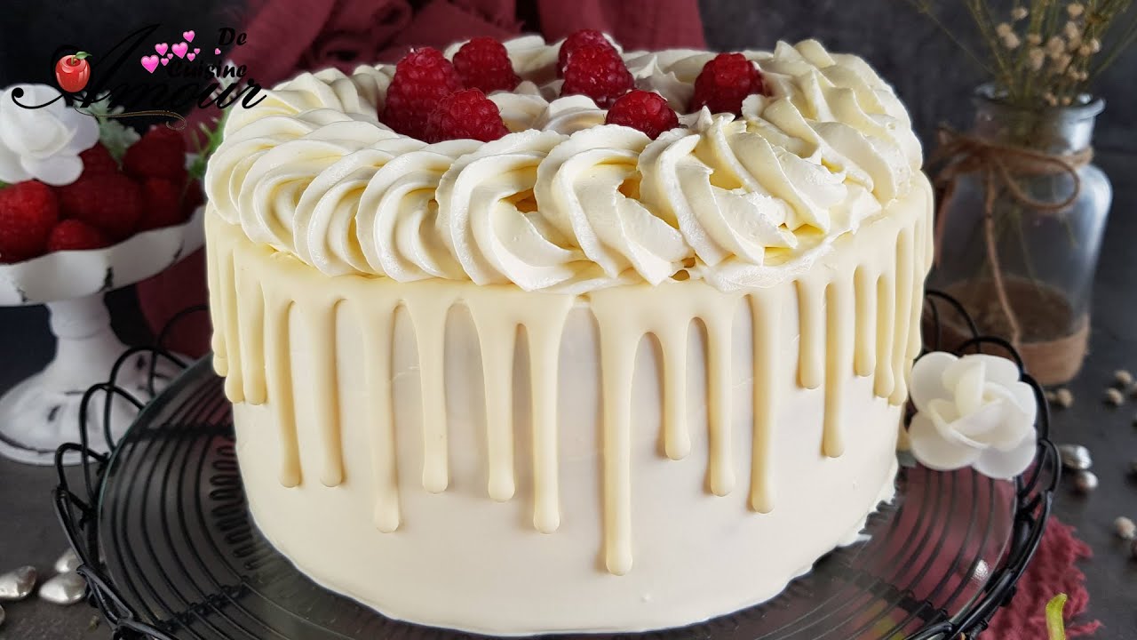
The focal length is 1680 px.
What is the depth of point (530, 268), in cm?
40.4
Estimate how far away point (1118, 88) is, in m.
0.805
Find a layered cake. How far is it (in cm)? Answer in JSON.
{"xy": [569, 323], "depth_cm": 41.0}
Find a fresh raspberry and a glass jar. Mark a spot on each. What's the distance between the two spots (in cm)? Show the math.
Fresh raspberry: pixel (418, 90), depth ≈ 46.6 cm
Glass jar: pixel (1026, 230), depth ≈ 62.2 cm
Gap in the image plane ≈ 21.3 cm
Depth gap = 62.2 - 46.6 = 15.6 cm
Straight-line distance = √(gap in the image plane² + depth gap²) = √(21.3² + 15.6²) = 26.4 cm
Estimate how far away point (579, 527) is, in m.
0.433
